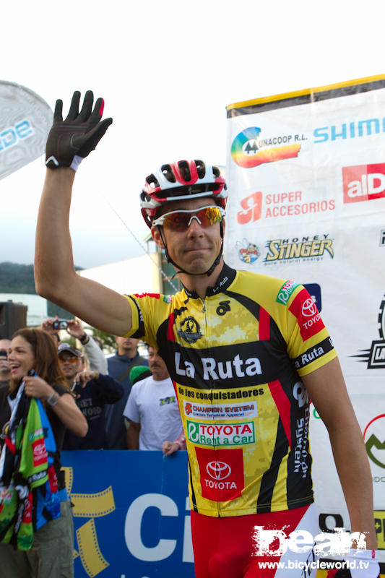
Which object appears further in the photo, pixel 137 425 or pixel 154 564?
pixel 137 425

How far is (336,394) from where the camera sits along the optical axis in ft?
6.01

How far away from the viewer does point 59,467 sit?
12.2ft

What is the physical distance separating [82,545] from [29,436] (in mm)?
1425

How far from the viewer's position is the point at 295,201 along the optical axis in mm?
3775

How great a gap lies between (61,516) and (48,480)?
0.32 m

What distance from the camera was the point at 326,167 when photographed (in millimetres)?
3709

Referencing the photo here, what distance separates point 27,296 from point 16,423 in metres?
26.3

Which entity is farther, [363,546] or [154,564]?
[154,564]

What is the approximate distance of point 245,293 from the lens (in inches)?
81.4

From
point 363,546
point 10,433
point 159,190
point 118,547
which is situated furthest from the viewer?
point 118,547

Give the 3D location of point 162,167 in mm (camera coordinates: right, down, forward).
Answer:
(-136, -557, 2260)

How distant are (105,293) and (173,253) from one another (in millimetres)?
343

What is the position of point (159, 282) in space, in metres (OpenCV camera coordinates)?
(-2.81, -0.52, 41.59)

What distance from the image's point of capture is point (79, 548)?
4293 mm

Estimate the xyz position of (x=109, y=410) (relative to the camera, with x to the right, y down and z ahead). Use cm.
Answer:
(-89, 130, 523)

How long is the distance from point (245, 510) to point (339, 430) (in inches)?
18.7

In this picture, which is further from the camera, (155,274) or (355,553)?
(155,274)

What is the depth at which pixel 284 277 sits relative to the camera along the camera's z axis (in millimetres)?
3805

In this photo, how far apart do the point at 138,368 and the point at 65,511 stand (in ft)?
6.62

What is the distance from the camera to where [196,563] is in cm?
203

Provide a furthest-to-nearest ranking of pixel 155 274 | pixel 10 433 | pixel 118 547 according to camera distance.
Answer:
pixel 155 274 > pixel 118 547 > pixel 10 433

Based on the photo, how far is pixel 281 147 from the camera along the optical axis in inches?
151
